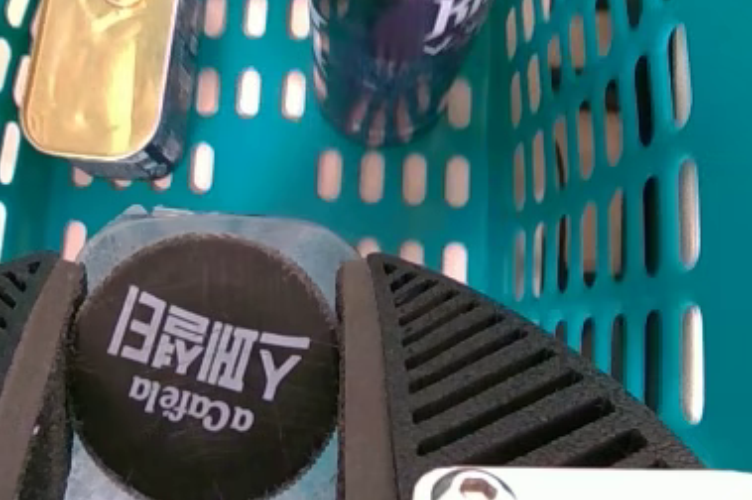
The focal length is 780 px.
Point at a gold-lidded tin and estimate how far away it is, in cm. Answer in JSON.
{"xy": [102, 46], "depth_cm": 30.4}
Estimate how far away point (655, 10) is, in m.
0.196
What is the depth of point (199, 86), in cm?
34.8
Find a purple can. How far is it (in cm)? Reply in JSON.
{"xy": [403, 4], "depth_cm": 19.9}
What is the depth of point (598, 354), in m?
0.218
